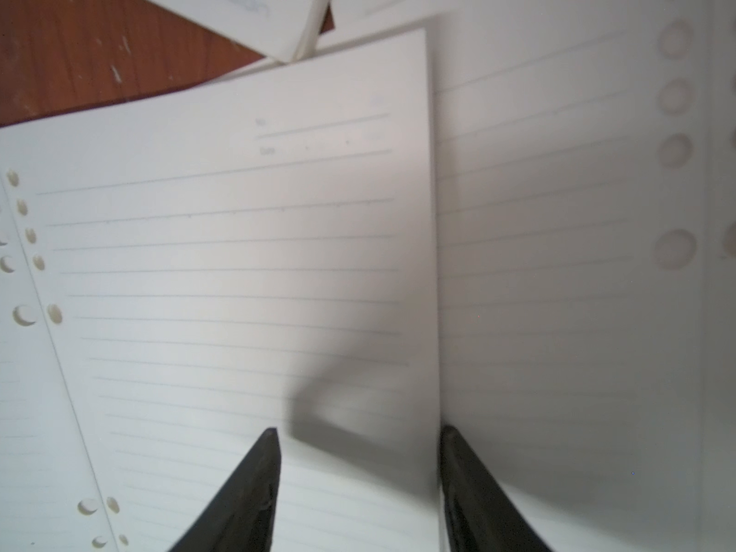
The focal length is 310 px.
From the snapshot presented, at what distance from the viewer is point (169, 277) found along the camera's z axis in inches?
3.95

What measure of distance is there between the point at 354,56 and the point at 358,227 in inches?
1.49

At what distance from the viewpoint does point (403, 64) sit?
0.234 feet

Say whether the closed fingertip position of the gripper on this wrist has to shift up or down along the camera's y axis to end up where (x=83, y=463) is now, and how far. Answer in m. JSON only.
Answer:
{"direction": "down", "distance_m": 0.027}

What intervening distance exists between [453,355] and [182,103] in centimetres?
10.0

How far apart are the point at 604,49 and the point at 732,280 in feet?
0.176

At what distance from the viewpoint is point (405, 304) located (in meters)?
0.084

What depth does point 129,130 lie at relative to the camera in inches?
3.62

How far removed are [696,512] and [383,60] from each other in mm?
132

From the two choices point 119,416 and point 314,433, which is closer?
point 314,433

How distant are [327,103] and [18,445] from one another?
0.660 ft

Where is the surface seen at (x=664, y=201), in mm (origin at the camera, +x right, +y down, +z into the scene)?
(64, -15, 66)

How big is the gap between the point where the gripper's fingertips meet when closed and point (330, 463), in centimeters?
1.6

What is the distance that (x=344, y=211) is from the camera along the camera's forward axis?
0.270 feet

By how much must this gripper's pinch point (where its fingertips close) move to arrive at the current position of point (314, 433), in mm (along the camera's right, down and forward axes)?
(-18, -2, 5)

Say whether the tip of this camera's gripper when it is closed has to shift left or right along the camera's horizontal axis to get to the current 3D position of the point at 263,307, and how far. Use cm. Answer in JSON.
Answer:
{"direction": "left", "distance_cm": 3.2}

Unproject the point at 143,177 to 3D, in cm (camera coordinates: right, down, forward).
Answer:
(-6.9, -2.8, 9.4)

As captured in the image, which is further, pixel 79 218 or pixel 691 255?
pixel 79 218

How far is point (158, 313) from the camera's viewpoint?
0.345 feet

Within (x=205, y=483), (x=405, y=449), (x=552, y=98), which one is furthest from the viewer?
(x=205, y=483)

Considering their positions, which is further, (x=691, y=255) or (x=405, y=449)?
(x=405, y=449)

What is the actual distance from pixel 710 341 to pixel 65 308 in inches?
7.73

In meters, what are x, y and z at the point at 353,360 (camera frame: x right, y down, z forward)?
(-0.005, 0.023, 0.091)

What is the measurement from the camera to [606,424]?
8.0 cm

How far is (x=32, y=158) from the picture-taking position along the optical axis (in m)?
0.103

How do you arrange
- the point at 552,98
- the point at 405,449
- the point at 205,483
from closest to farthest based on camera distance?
the point at 552,98 < the point at 405,449 < the point at 205,483

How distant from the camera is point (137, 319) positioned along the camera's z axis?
108 mm
